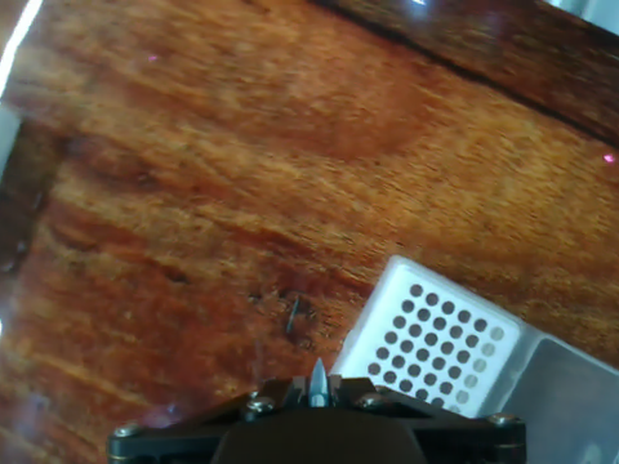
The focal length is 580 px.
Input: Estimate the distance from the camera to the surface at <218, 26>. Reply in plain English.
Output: The surface at <218, 26> sits 39.6 cm from the camera.
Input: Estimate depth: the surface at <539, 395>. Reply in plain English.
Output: Looking through the camera, the surface at <539, 395> is about 38.7 cm away.
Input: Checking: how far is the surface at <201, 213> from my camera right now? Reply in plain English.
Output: The surface at <201, 213> appears at a camera distance of 40.4 cm.
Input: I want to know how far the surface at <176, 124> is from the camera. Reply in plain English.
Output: The z-distance from the camera to the surface at <176, 124> is 40.1 cm.
